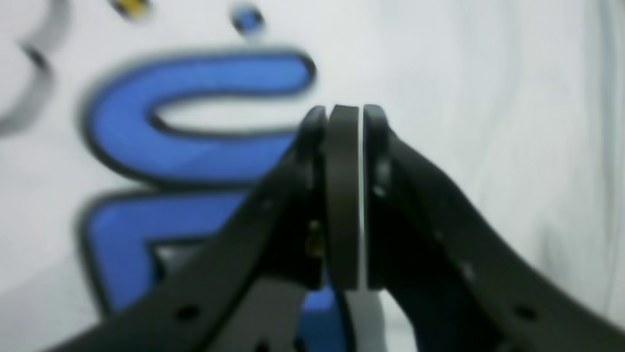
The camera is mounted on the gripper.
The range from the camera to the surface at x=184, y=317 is 62 millimetres.
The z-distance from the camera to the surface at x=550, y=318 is 53 millimetres.
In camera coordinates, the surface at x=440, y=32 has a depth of 150 millimetres.
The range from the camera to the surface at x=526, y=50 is 154 millimetres.
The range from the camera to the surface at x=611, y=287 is 158 millimetres.
